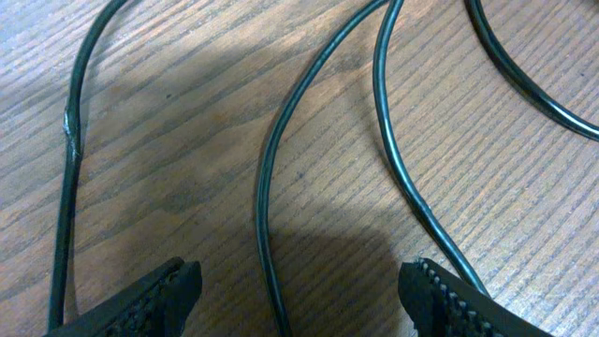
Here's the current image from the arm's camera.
Please tell me the depth of point [240, 57] as seen from the camera. In mm, please. 138 millimeters or so.
Quick check: how far is point [520, 51] from point [419, 212]? In mm, please. Somewhere around 86 millimeters.
Can you tell how far point [168, 145] is from the camera? In mm, please. Depth: 128 millimeters.
Please report the distance between the lens and point [132, 302]. In mm, please. Approximately 68 millimeters.
